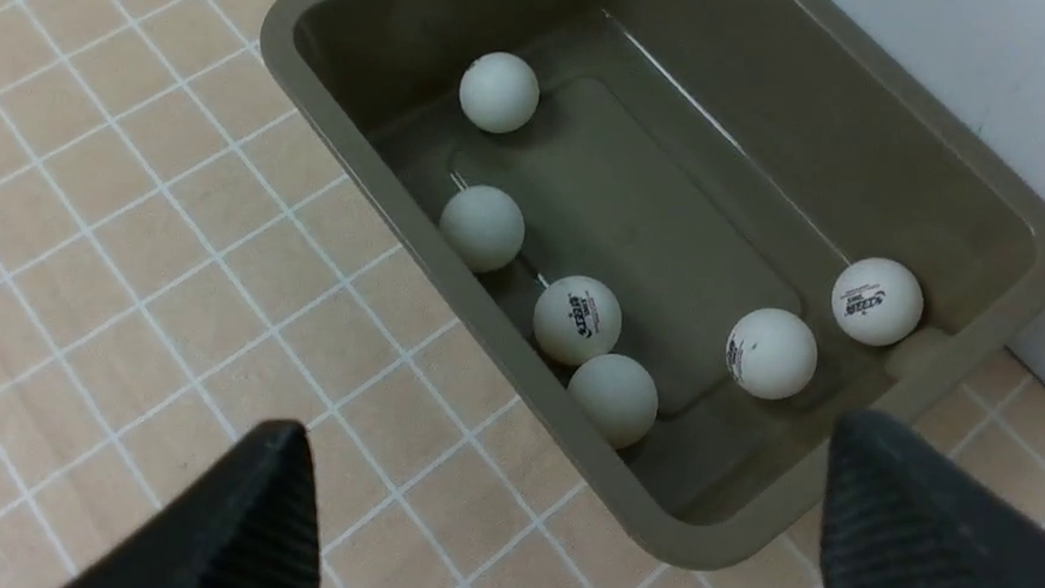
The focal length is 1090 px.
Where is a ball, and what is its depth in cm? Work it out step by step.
Location: (875, 298)
Edge pixels: (836, 321), (917, 281)
Size in the image = √((917 − 836)² + (321 − 281)²) = 90 px
True size ≈ 4.0 cm
Depth = focal length × true size / size in the image = 1090 × 4.0 / 90 = 48.4 cm
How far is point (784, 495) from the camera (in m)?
0.389
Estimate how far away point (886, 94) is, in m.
0.483
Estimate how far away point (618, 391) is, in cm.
46.0
